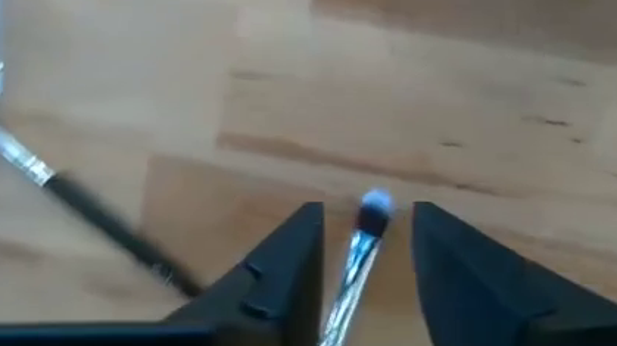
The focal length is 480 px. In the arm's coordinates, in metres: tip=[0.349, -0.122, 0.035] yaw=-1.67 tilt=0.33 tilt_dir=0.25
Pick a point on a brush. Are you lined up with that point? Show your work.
Brush: at (354, 268)
Going straight down, the gripper lands at: (379, 190)
Gap right in the picture ≈ -0.008 m
Gap up in the picture ≈ -0.025 m
Picture right, in the arm's axes = (cos(yaw), sin(yaw)) = (cos(-1.67), sin(-1.67)) = (-0.099, -0.995)
Picture up, in the arm's axes = (-sin(yaw), cos(yaw)) = (0.995, -0.099)
Move = gap right * picture right + gap up * picture up = -0.008 * (-0.099, -0.995) + (-0.025) * (0.995, -0.099) = (-0.024, 0.010) m
Target = tip + move = (0.349, -0.122) + (-0.024, 0.010) = (0.325, -0.112) m
Distance to move = sqrt((-0.024)^2 + 0.010^2) = 0.026 m
Lined up (within 0.02 m)? 0.026 >= 0.02, so no
